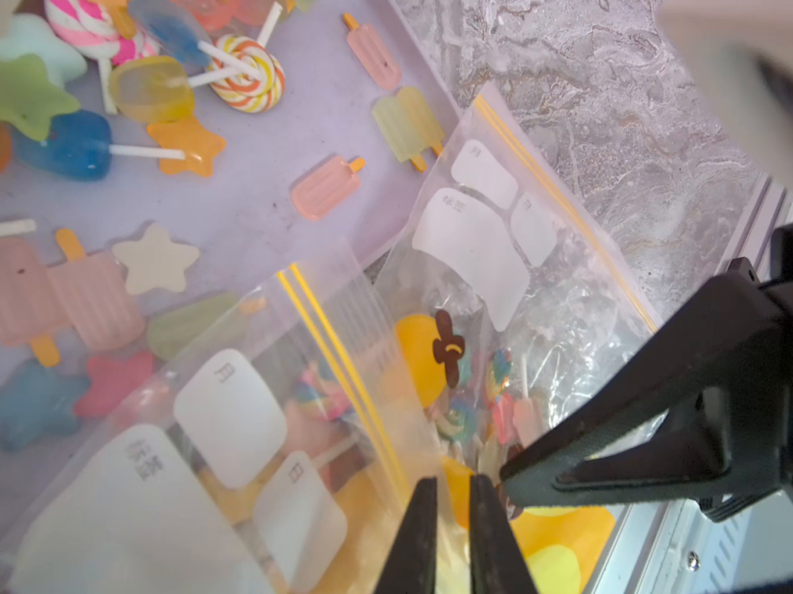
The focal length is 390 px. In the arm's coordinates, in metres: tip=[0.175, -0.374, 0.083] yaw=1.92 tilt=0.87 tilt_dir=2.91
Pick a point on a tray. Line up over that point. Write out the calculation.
Tray: at (7, 477)
Where the gripper would land: (359, 448)
Offset right in the picture: about -0.095 m
Offset up in the picture: about 0.002 m
Picture right, in the arm's axes = (cos(yaw), sin(yaw)) = (cos(1.92), sin(1.92)) = (-0.342, 0.940)
Picture up, in the arm's axes = (-sin(yaw), cos(yaw)) = (-0.940, -0.342)
Move = offset right * picture right + offset up * picture up = -0.095 * (-0.342, 0.940) + 0.002 * (-0.940, -0.342) = (0.031, -0.090) m
Goal = tip + move = (0.175, -0.374) + (0.031, -0.090) = (0.206, -0.464) m
Length of the move = sqrt(0.031^2 + (-0.090)^2) = 0.095 m
Lined up to begin with (within 0.02 m)? 0.095 >= 0.02, so no
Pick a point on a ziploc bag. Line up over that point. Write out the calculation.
Ziploc bag: at (221, 511)
Where the gripper would land: (359, 448)
Offset right in the picture: about -0.049 m
Offset up in the picture: about 0.000 m
Picture right, in the arm's axes = (cos(yaw), sin(yaw)) = (cos(1.92), sin(1.92)) = (-0.342, 0.940)
Picture up, in the arm's axes = (-sin(yaw), cos(yaw)) = (-0.940, -0.342)
Move = offset right * picture right + offset up * picture up = -0.049 * (-0.342, 0.940) + 0.000 * (-0.940, -0.342) = (0.017, -0.046) m
Goal = tip + move = (0.175, -0.374) + (0.017, -0.046) = (0.192, -0.420) m
Length of the move = sqrt(0.017^2 + (-0.046)^2) = 0.049 m
Lined up to begin with (within 0.02 m)? 0.049 >= 0.02, so no
